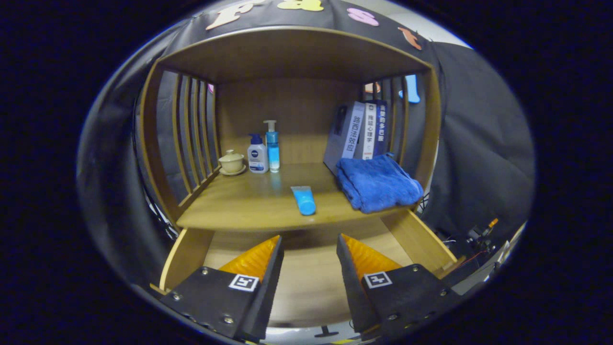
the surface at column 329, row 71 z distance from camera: 38.7 centimeters.
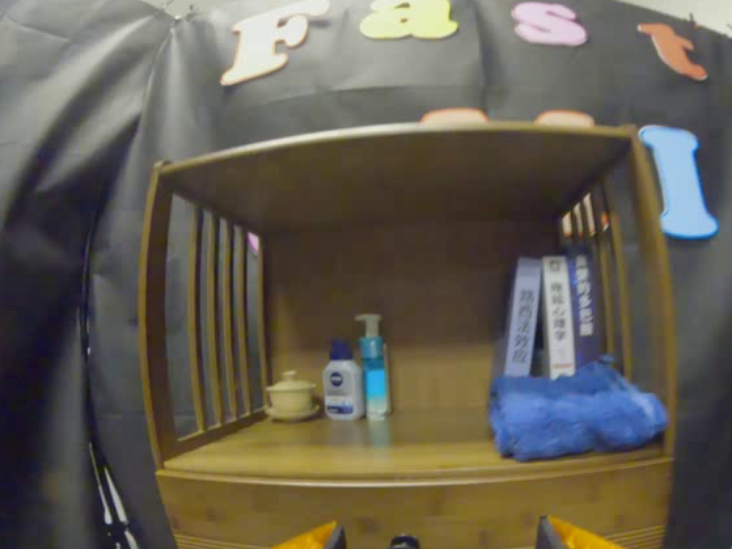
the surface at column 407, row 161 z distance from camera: 54.2 centimeters.
